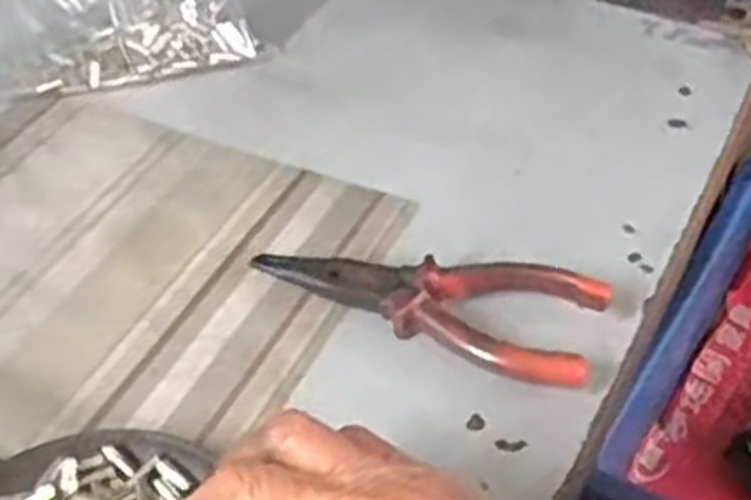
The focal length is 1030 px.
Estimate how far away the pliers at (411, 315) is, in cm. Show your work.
Opposite edges: (251, 264), (585, 360)
True size across the view: about 14.3 cm
Size in the image = sqrt((585 - 251)^2 + (360 - 264)^2) = 348 px
Distance from the camera = focal length * true size / size in the image = 1030 * 14.3 / 348 = 42.3 cm
